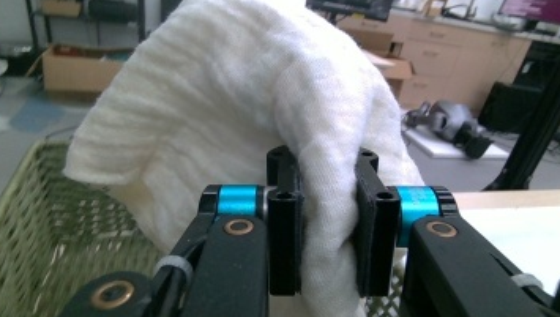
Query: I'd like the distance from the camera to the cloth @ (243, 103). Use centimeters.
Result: 12.5cm.
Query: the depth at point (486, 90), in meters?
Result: 3.182m.
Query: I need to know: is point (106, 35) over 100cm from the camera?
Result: Yep.
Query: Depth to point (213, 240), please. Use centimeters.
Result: 6.7cm.
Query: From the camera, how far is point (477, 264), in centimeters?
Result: 6.0cm.
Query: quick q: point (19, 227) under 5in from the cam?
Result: Nope.
